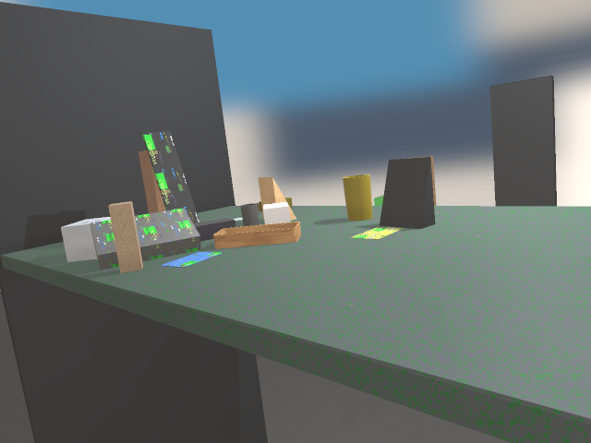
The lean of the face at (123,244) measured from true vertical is 0°.
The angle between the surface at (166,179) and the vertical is 23°.
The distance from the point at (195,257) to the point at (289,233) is 16 cm.
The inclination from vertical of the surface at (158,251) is 24°.
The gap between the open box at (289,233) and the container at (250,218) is 13 cm.
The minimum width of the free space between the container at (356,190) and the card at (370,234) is 9 cm.
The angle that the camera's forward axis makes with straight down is 81°.
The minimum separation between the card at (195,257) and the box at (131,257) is 3 cm.
